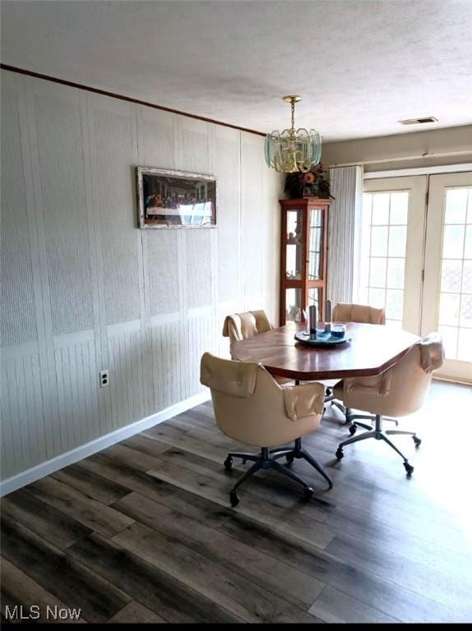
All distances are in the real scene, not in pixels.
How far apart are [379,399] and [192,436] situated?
1473 mm

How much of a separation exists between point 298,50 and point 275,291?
303 centimetres

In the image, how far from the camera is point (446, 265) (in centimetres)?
461

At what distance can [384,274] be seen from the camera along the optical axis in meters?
5.04

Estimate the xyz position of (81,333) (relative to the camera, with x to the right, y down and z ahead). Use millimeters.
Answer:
(-1058, 121, 3109)

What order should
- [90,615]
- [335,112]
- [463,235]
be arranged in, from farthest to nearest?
1. [463,235]
2. [335,112]
3. [90,615]

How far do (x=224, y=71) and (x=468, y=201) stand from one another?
116 inches

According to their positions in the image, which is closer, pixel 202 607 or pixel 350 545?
pixel 202 607

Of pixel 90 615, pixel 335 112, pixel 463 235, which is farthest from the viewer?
pixel 463 235

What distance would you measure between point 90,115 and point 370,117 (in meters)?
2.35

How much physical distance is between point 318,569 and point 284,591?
0.22m

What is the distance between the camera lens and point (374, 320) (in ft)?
13.5

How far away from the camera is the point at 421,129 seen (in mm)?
4438

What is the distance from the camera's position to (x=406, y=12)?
6.38 feet

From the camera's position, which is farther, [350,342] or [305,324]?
[305,324]

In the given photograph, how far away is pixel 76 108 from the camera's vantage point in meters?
2.94

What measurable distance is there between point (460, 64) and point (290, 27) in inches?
46.4

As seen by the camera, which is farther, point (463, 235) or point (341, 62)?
point (463, 235)

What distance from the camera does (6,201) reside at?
8.57ft

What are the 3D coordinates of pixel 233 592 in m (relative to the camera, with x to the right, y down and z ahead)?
(-0.01, 1.22, 2.00)

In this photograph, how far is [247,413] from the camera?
2512 millimetres

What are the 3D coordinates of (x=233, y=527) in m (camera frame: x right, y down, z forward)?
(-0.02, 1.15, 2.45)

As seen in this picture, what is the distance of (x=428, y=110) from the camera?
12.0 feet
